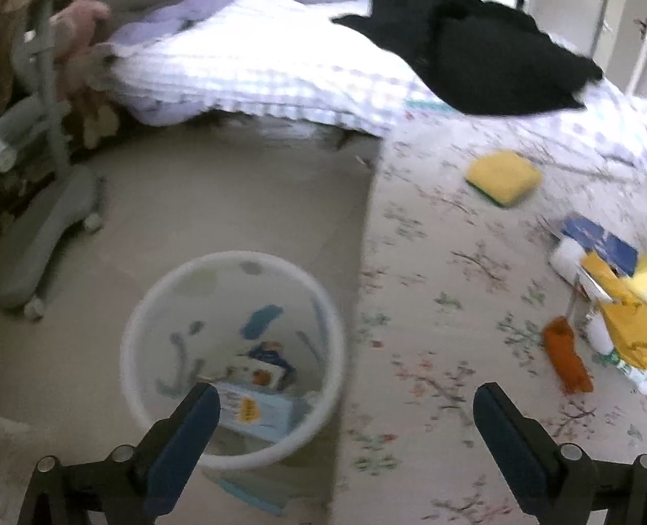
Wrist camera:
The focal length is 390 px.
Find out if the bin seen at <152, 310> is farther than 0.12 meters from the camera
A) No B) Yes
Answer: B
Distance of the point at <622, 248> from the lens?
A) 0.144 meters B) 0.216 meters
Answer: B
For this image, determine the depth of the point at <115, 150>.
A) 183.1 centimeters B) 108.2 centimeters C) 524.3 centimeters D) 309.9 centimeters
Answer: B
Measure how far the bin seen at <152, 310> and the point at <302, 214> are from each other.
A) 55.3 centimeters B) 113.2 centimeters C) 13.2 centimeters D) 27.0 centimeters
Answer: A
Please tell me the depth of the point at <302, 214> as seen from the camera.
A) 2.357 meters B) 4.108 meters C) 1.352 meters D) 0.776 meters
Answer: D
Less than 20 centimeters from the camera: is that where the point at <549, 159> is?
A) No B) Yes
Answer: A
